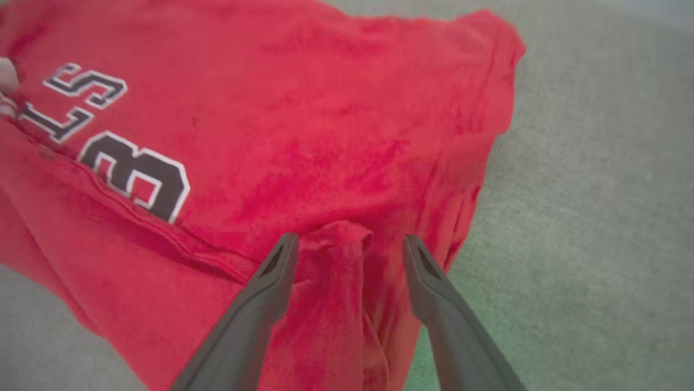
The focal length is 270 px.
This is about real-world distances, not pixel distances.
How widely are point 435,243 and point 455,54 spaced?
0.342 ft

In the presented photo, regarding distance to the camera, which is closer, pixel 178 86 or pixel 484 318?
pixel 484 318

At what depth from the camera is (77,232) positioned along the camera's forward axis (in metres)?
0.132

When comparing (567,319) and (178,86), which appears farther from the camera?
(178,86)

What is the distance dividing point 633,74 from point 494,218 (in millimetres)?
133

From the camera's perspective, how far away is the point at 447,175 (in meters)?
0.125

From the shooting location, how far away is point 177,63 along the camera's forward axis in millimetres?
167

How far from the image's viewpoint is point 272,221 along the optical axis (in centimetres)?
12.6

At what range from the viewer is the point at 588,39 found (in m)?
0.159

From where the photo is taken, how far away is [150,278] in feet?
0.401

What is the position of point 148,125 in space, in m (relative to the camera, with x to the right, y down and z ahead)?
(-0.116, -0.041, 0.154)

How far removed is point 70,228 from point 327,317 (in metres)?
0.142

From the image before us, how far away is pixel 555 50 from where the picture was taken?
15.6 cm

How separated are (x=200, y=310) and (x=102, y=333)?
55 mm

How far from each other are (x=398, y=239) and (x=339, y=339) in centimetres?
4.8

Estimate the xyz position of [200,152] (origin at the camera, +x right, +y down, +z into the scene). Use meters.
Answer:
(-0.079, -0.023, 0.143)

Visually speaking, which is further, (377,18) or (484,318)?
(377,18)

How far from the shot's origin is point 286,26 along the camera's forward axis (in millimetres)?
162

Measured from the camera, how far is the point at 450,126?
13.3 cm

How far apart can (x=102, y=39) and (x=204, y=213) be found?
0.547ft

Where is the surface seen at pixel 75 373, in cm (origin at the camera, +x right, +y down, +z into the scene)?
(-15.1, 10.0, 13.9)
